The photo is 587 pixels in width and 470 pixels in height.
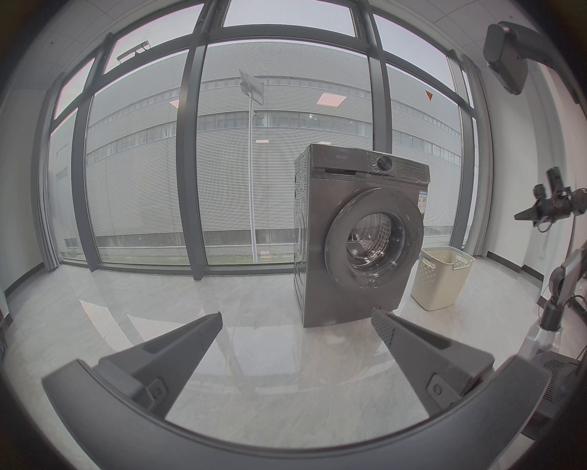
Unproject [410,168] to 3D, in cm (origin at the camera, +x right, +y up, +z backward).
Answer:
(49.7, 27.8, -54.4)

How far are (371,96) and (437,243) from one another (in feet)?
5.856

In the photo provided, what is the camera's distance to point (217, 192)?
1.094m

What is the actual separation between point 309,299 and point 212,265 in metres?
0.951

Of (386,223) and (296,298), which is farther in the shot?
(296,298)

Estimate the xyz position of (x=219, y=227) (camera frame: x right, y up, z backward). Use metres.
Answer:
(-0.571, 0.053, -1.173)

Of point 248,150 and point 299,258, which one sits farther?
point 248,150

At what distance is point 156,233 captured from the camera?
1.102 meters

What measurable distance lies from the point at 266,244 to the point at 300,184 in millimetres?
707

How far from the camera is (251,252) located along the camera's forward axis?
4.161 feet

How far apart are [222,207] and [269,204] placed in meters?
0.362

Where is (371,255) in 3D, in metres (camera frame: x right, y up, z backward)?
(0.398, -0.106, -0.750)

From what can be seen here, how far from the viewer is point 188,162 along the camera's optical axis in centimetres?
91.2

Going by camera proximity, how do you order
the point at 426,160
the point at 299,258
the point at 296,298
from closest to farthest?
the point at 299,258 < the point at 296,298 < the point at 426,160

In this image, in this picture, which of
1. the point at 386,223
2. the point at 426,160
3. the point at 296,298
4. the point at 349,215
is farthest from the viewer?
the point at 426,160

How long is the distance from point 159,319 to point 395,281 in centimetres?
132.5

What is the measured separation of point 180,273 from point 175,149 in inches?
39.41

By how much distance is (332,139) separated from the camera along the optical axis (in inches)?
42.55

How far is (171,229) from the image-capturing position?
111.5cm

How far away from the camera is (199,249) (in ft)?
3.679

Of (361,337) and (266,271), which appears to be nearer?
(361,337)

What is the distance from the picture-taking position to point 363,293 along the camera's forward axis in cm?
69.1

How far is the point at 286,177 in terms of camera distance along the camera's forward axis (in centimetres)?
112.6
